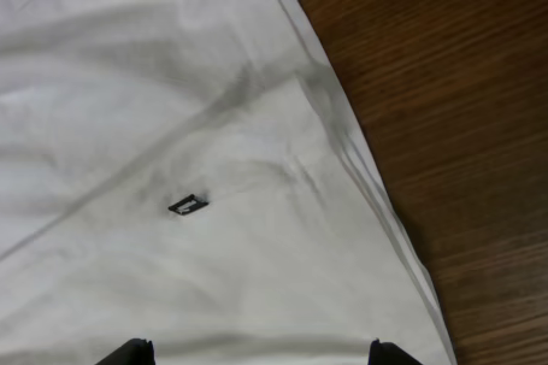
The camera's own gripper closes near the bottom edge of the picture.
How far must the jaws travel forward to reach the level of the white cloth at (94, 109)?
About 14.9 cm.
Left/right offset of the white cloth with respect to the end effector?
Left 9.4 cm.
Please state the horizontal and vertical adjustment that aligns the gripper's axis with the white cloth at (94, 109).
Left 9.4 cm and up 3.5 cm.
